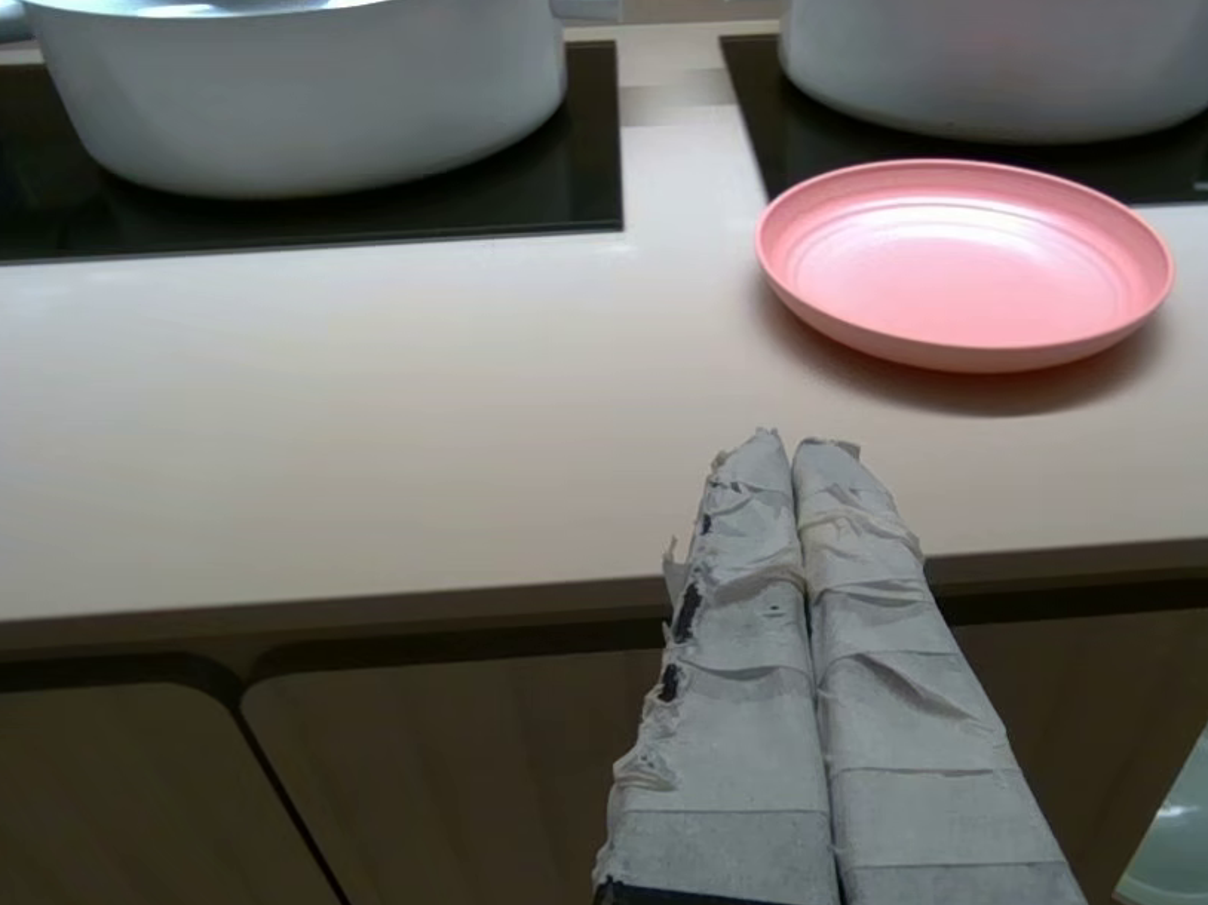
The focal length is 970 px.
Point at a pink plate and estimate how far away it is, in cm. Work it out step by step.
Pixel: (968, 267)
Opposite edges: (757, 246), (1169, 287)
Size in pixels = √((1169 - 757)² + (287 - 246)²) = 414 px
Real size ≈ 19.3 cm
Distance = focal length × real size / size in pixels = 970 × 19.3 / 414 = 45.2 cm
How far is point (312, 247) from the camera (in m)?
0.529
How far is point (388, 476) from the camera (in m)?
0.384
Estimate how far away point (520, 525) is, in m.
0.362
